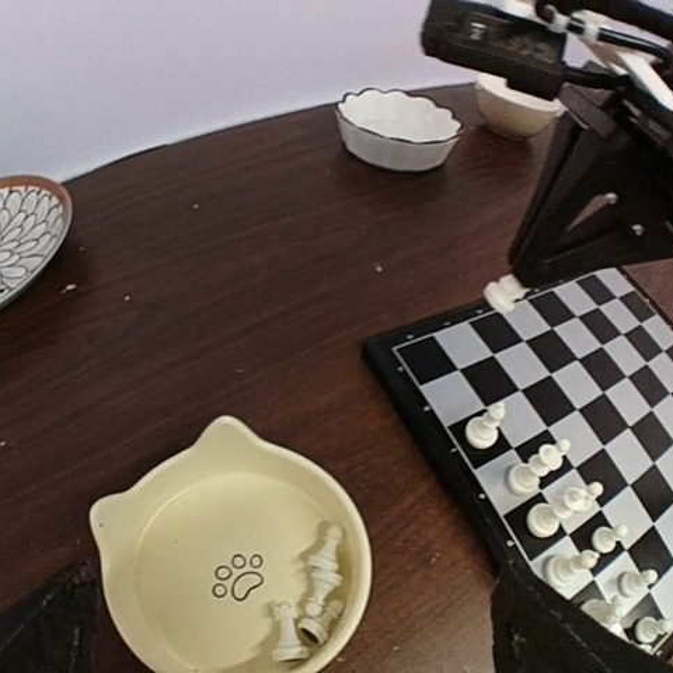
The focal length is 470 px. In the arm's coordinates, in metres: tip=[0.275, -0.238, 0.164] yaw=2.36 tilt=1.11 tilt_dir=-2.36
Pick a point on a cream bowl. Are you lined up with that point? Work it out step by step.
Cream bowl: at (182, 520)
Going straight down, the gripper lands at: (288, 638)
Error right in the picture ~ -0.057 m
Error up in the picture ~ 0.060 m
Picture right, in the arm's axes = (cos(yaw), sin(yaw)) = (cos(2.36), sin(2.36)) = (-0.710, 0.704)
Picture up, in the arm's axes = (-sin(yaw), cos(yaw)) = (-0.704, -0.710)
Move = error right * picture right + error up * picture up = -0.057 * (-0.710, 0.704) + 0.060 * (-0.704, -0.710) = (-0.002, -0.083) m
Goal = tip + move = (0.275, -0.238) + (-0.002, -0.083) = (0.273, -0.321) m
Length of the move = sqrt((-0.002)**2 + (-0.083)**2) = 0.083 m
Lined up (within 0.02 m)? 0.083 >= 0.02, so no
